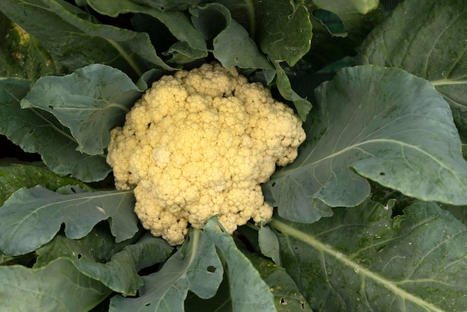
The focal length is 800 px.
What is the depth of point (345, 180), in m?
0.707
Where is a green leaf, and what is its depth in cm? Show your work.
Position in the image: (109, 260)
Opposite edges: (37, 252), (163, 261)
Apparent span = √((163 - 37)² + (261 - 252)²) = 126 px
True span ≈ 11.6 cm
Depth = focal length × true span / apparent span = 800 × 11.6 / 126 = 73.7 cm
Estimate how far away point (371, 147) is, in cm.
69.3
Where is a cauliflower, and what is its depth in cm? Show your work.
Position in the image: (202, 150)
Opposite edges: (120, 189), (287, 107)
Apparent span = √((287 - 120)² + (189 - 107)²) = 186 px
True span ≈ 18.2 cm
Depth = focal length × true span / apparent span = 800 × 18.2 / 186 = 78.3 cm
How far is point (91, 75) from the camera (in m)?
0.716
